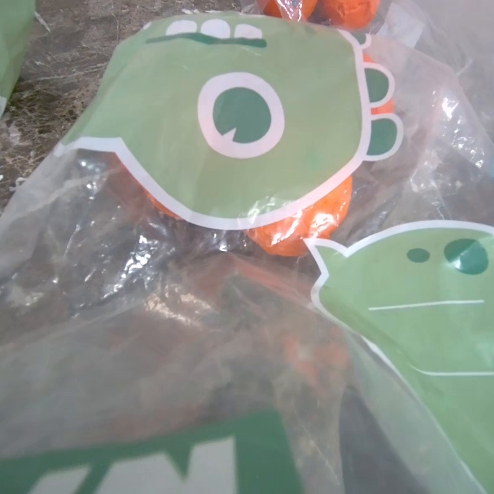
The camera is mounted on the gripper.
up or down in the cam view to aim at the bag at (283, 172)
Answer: I'd say up.
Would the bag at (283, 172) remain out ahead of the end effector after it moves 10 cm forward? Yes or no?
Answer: No
